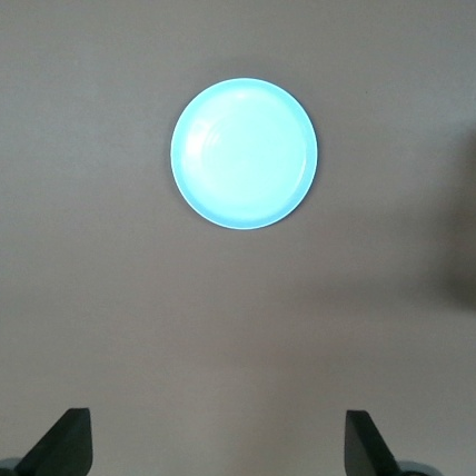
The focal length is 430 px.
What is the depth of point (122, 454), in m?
0.675
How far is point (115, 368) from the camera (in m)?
0.641
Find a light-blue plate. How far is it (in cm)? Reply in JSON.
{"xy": [245, 145], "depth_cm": 55.0}
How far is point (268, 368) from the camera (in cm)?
62.8
